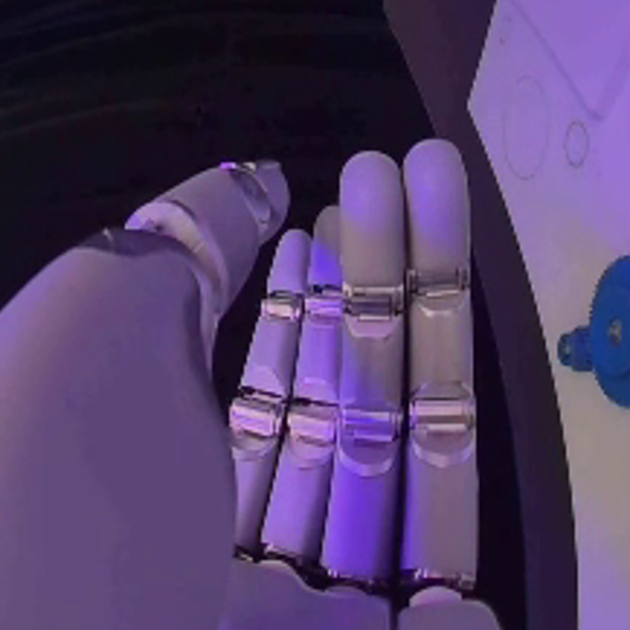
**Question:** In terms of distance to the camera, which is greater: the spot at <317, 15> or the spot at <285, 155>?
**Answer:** The spot at <317, 15>

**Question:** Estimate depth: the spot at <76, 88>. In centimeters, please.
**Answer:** 92.5 centimetres

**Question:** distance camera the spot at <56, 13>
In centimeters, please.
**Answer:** 95.1 centimetres

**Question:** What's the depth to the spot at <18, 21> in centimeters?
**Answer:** 93.1 centimetres

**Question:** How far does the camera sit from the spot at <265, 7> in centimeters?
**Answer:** 104.0 centimetres

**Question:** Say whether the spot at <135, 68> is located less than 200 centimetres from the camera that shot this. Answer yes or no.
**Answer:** Yes

